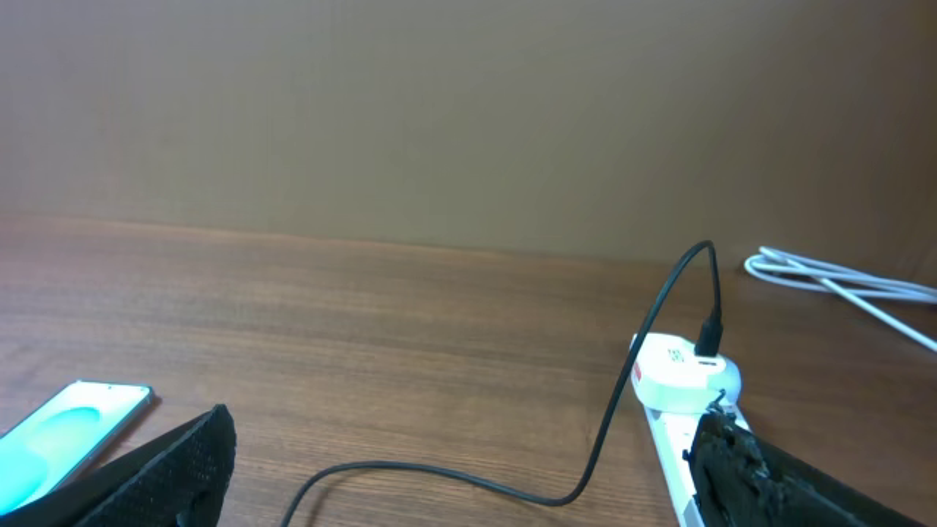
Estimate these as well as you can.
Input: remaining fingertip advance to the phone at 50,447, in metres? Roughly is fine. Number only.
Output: 0.16
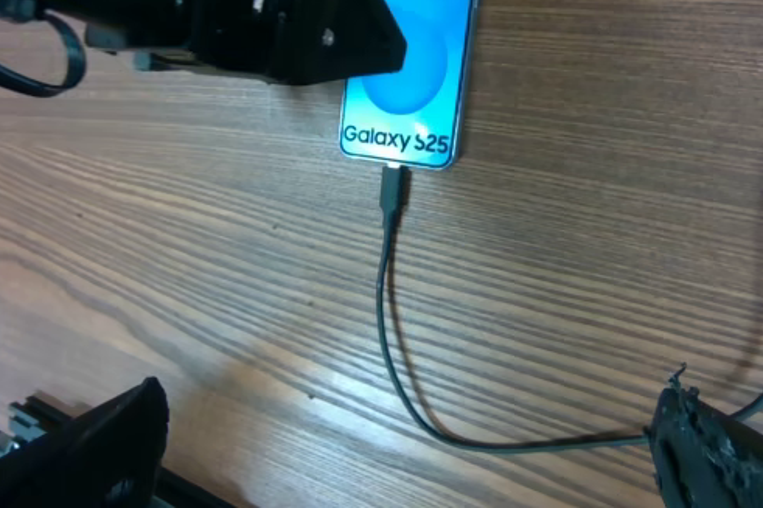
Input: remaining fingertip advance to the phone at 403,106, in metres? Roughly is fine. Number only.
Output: 0.19
